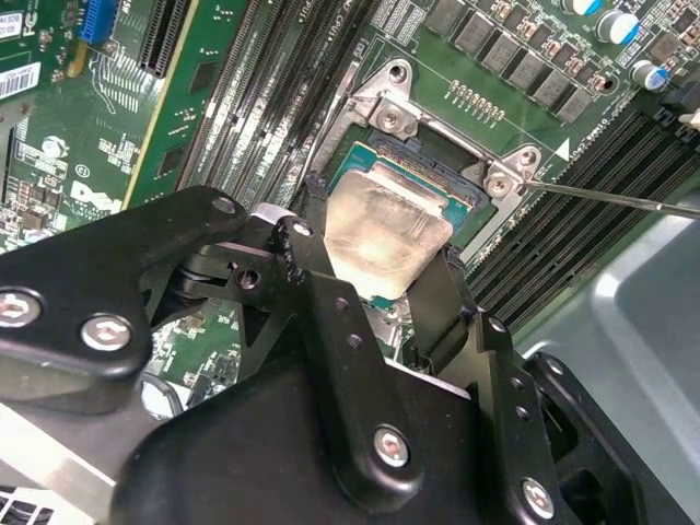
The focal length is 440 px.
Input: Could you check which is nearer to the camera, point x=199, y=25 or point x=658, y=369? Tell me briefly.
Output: Of point x=199, y=25 and point x=658, y=369, nearest the camera position is point x=199, y=25.
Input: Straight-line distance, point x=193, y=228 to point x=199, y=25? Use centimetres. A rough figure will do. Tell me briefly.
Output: Taking depth into account, point x=193, y=228 and point x=199, y=25 are 5 cm apart.
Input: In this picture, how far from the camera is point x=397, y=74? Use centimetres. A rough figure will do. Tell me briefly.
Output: In this image, the depth of point x=397, y=74 is roughly 14 cm.
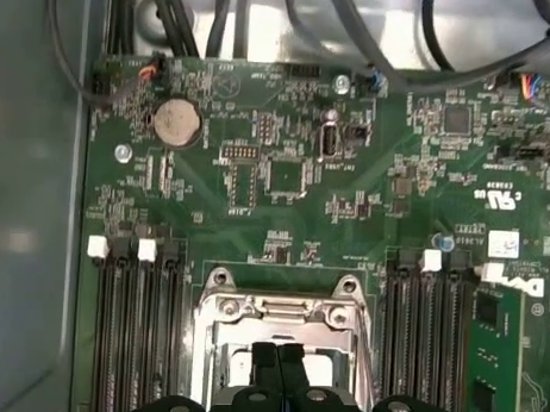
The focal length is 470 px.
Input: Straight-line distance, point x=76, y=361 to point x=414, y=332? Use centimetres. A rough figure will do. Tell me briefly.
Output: Taking depth into account, point x=76, y=361 and point x=414, y=332 are 15 cm apart.
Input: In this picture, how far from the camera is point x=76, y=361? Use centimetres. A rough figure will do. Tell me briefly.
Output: In this image, the depth of point x=76, y=361 is roughly 20 cm.
